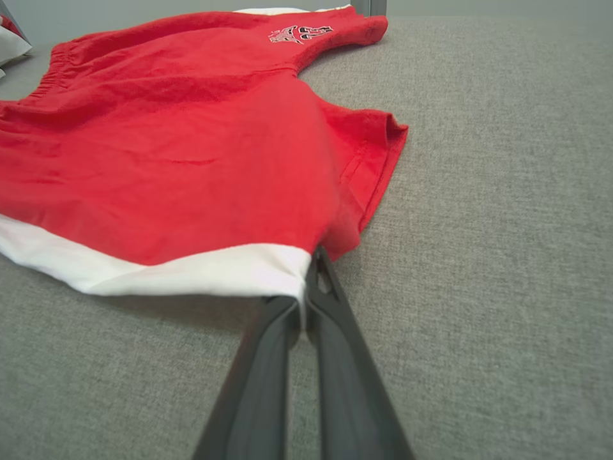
(1) How far from the camera would you say the garment at column 170, row 160 is?
A) 0.190 m B) 0.094 m C) 0.384 m D) 0.777 m
Solution: A
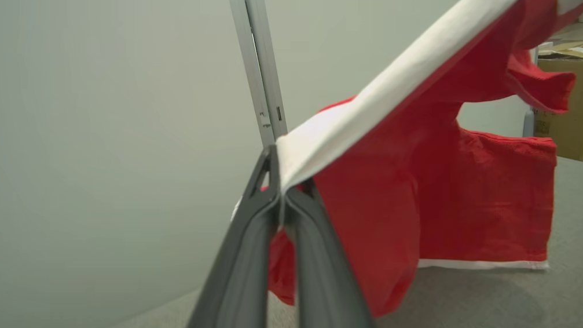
(2) How far from the camera would you say the spot at column 195, row 128 is?
A) 0.562 m B) 0.341 m C) 0.207 m
Solution: A
